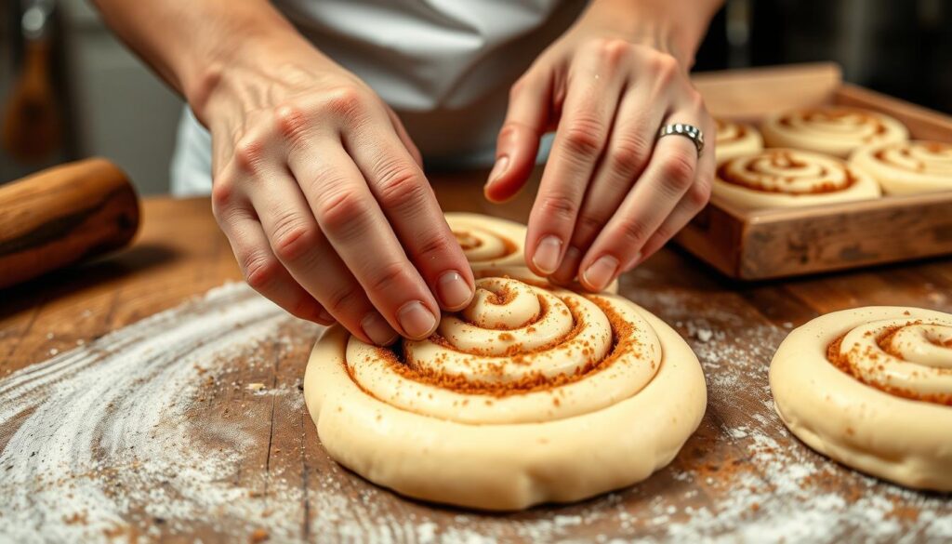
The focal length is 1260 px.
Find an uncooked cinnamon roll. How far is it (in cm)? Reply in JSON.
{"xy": [510, 400], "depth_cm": 48.5}
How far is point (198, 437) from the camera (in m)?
0.523
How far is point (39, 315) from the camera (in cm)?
64.6
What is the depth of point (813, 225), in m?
0.633
